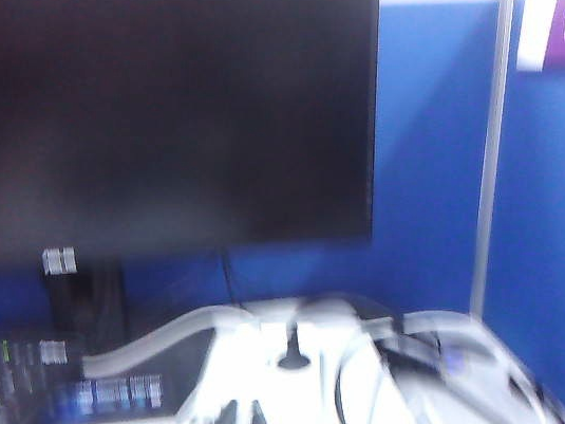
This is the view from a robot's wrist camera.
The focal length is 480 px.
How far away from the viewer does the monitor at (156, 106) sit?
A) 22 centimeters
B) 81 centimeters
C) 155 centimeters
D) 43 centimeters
D
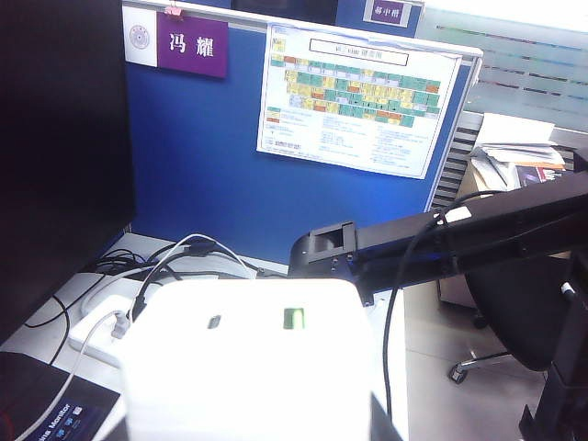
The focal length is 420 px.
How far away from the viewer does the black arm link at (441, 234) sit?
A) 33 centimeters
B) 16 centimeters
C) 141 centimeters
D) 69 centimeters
A
